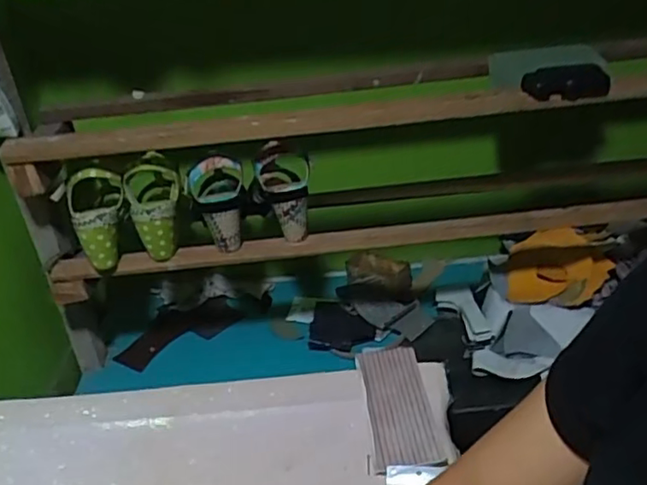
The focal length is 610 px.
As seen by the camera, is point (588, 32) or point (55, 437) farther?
point (588, 32)

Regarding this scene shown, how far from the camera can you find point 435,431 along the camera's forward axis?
736 millimetres

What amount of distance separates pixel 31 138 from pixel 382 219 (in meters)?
0.599

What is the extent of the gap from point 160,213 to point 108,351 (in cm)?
39.7

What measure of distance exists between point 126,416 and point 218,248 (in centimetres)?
26.8

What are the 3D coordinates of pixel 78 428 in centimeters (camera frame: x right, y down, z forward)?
(-30.6, 23.2, 76.3)

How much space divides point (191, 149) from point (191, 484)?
442 mm

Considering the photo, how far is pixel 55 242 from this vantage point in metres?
1.007

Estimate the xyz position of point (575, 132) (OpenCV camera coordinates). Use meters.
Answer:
(0.497, -0.216, 1.206)

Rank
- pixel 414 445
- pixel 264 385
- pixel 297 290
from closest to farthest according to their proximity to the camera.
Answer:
pixel 414 445 → pixel 264 385 → pixel 297 290

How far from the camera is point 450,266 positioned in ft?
4.304

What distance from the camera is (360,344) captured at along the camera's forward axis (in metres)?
1.089

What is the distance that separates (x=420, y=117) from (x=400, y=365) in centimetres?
34.5

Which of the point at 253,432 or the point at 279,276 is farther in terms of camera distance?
the point at 279,276

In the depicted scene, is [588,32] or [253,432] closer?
[253,432]

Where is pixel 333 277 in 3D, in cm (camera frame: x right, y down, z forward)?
(2.2, 7.6, 130.4)

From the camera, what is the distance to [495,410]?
0.933m

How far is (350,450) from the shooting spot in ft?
2.362

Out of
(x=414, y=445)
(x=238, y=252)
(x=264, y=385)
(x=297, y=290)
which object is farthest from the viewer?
(x=297, y=290)

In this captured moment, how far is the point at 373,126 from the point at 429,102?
0.281 ft

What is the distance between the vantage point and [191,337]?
1148mm

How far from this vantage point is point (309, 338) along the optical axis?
1.077 m

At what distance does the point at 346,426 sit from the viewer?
0.746m
